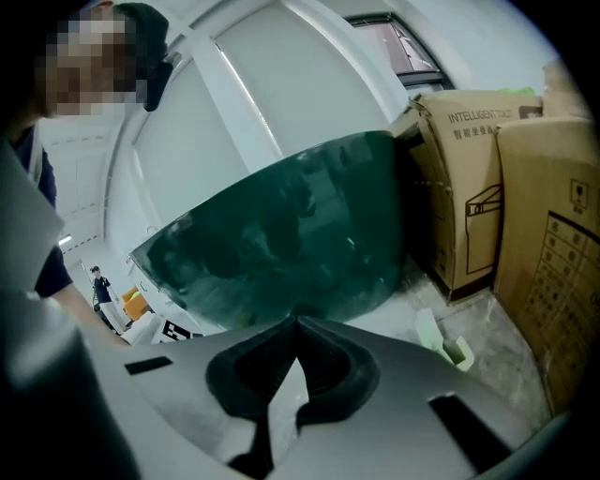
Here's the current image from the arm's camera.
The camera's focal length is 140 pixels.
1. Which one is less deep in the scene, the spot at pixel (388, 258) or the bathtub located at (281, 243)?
The bathtub located at (281, 243).
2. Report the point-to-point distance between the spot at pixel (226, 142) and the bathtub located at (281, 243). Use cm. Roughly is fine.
Approx. 113 cm.
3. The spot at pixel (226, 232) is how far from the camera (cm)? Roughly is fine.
Approx. 29 cm.
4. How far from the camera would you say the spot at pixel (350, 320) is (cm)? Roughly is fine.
Approx. 45 cm.
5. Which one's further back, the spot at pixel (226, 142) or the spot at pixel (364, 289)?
The spot at pixel (226, 142).
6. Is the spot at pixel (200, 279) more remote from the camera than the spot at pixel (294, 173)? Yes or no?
Yes.
